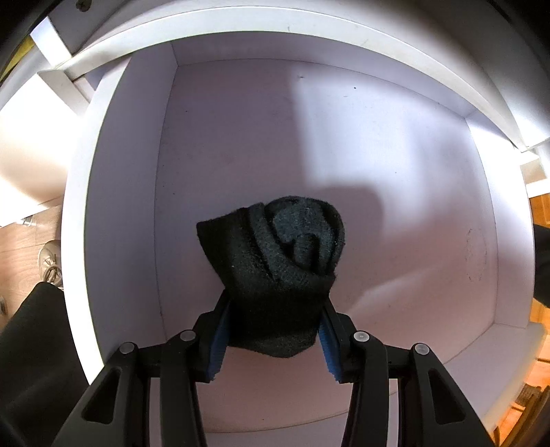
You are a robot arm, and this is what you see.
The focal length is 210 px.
Operator: Which is further off, the spot at pixel <396, 313> or the spot at pixel <305, 223>?
Robot: spot at pixel <396, 313>
Operator: Which is further off, the spot at pixel <169, 277> or the spot at pixel <429, 320>?
Robot: spot at pixel <429, 320>
Operator: Which is further off, the spot at pixel <322, 253> or the spot at pixel <327, 185>?
Robot: spot at pixel <327, 185>
Operator: What is the distance between the camera and the spot at pixel <431, 145> (inches)? Number only.
Robot: 7
Operator: How far are the spot at pixel <396, 313> and the spot at pixel <429, 320> from each other (inches)? Number only.
Robot: 2
